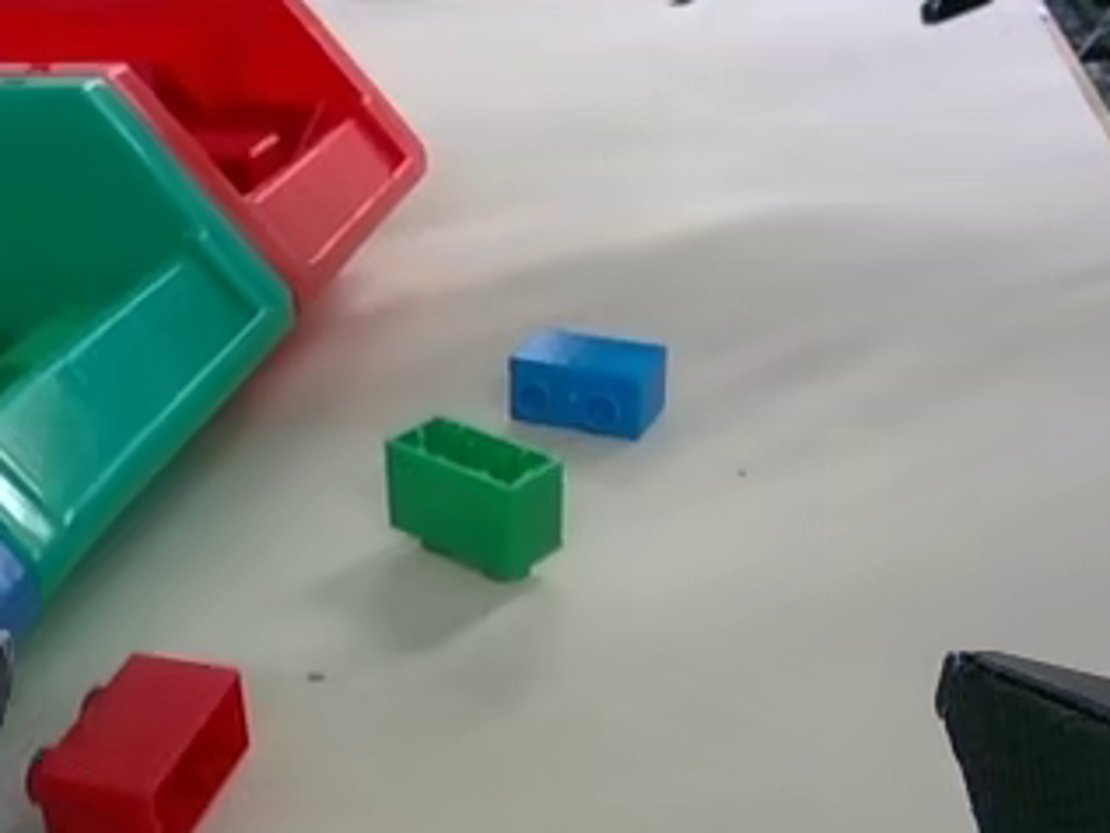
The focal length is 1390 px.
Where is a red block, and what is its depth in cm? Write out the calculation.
Position in the image: (155, 743)
Endpoints: (81, 716), (212, 804)
Size in pixels = √((212 − 81)² + (804 − 716)²) = 158 px
Actual size ≈ 2.4 cm
Depth = focal length × actual size / size in pixels = 1390 × 2.4 / 158 = 21.1 cm
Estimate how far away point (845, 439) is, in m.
0.31
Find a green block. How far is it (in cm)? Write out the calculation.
Position in the image: (474, 491)
Endpoints: (386, 471), (562, 529)
Size in pixels = √((562 − 386)² + (529 − 471)²) = 185 px
Actual size ≈ 3.7 cm
Depth = focal length × actual size / size in pixels = 1390 × 3.7 / 185 = 27.8 cm
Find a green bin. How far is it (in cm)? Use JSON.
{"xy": [47, 306], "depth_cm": 33.0}
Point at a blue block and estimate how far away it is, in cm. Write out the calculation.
Position in the image: (576, 383)
Endpoints: (514, 373), (663, 394)
Size in pixels = √((663 − 514)² + (394 − 373)²) = 150 px
Actual size ≈ 3.4 cm
Depth = focal length × actual size / size in pixels = 1390 × 3.4 / 150 = 31.5 cm
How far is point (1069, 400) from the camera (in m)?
0.31
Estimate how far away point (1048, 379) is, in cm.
32.3
